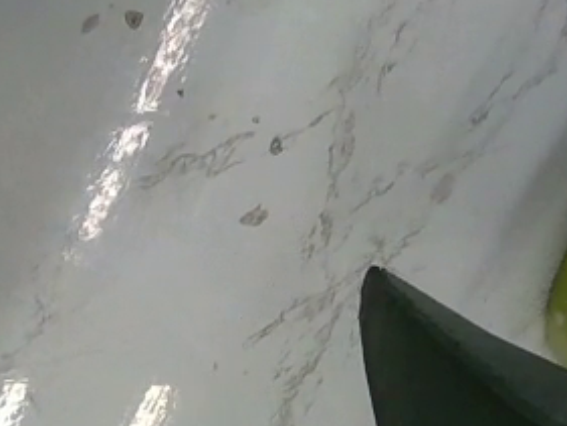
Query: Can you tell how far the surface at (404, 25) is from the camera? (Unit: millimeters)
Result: 257
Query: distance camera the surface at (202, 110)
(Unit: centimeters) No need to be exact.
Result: 22
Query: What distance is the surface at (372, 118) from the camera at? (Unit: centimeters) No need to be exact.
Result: 27
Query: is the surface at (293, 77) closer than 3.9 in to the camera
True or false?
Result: false
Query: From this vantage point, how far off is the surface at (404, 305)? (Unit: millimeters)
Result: 128
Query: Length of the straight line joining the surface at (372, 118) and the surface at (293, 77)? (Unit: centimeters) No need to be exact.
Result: 4
